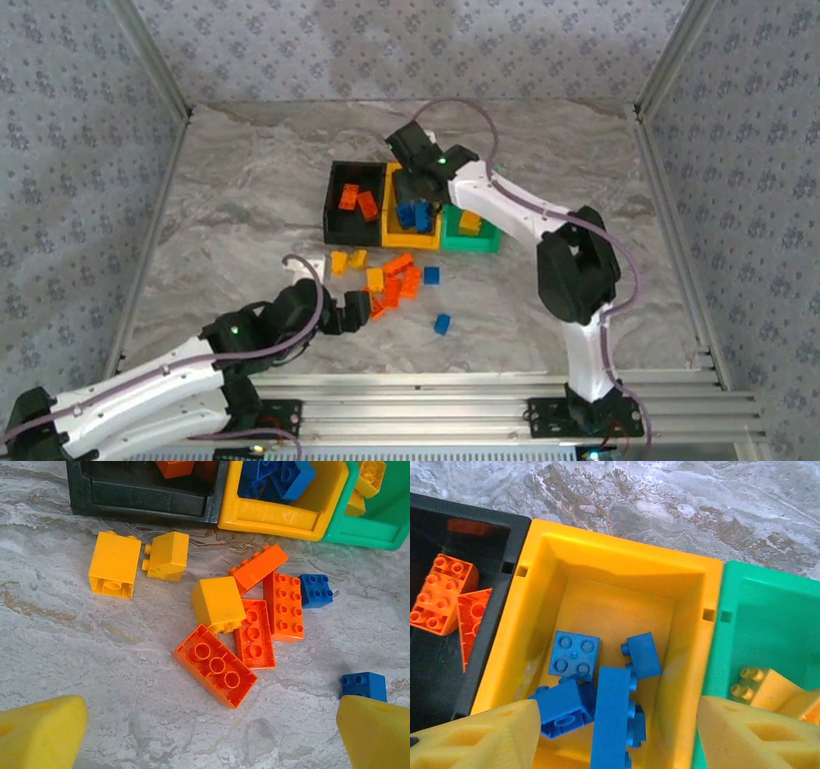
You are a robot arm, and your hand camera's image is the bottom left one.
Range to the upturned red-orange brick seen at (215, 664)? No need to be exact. 8 inches.
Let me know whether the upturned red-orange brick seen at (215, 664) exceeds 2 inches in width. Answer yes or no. No.
